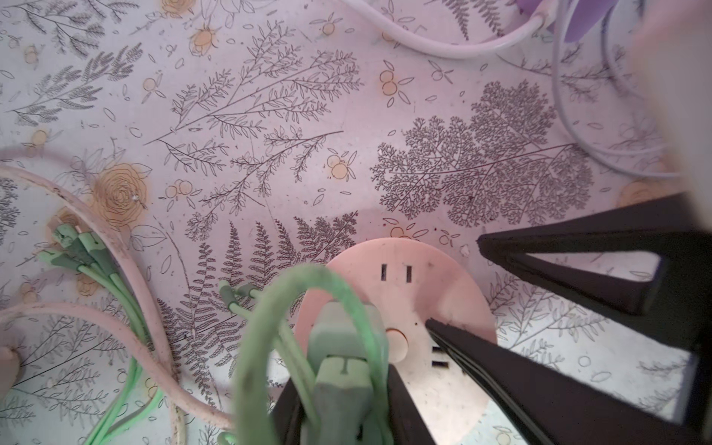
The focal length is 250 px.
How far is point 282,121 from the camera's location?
0.17 meters

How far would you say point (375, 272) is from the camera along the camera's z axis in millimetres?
129

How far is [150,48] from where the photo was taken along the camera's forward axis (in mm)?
180

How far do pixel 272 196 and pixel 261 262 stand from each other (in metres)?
0.04

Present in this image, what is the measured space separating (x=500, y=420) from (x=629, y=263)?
11.3cm

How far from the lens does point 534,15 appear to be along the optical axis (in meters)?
0.16

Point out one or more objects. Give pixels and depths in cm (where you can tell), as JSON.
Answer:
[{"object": "green plug", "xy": [347, 340]}, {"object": "round pink socket", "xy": [405, 295], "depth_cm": 12.5}]

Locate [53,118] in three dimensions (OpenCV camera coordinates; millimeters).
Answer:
(-218, -70, 176)

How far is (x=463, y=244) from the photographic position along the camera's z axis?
15.5 centimetres

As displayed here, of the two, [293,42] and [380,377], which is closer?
[380,377]

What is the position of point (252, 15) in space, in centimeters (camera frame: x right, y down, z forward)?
(-7.3, -13.5, 17.9)

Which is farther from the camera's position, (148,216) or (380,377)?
(148,216)

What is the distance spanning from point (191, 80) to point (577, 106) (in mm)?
253

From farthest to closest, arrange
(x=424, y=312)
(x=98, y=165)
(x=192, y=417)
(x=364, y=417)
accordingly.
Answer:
(x=98, y=165) → (x=192, y=417) → (x=424, y=312) → (x=364, y=417)

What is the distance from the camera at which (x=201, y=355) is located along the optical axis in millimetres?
153

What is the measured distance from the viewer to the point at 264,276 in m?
0.16

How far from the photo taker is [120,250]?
16.3 cm

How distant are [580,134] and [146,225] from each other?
27.8 cm
